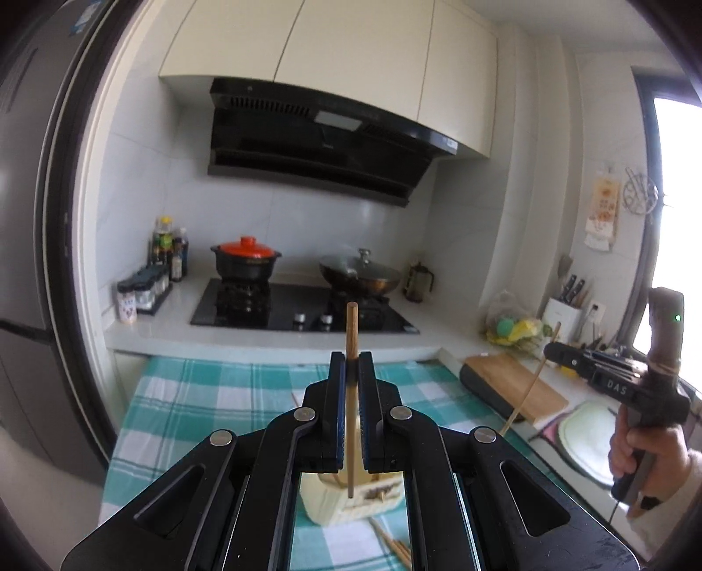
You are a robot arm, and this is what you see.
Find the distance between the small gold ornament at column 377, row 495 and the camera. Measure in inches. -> 11.3
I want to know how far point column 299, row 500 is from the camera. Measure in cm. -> 33.2
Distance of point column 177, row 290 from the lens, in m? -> 0.850
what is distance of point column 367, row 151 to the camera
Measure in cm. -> 97.0
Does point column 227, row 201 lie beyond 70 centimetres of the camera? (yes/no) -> Yes
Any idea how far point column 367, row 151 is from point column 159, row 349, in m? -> 0.984
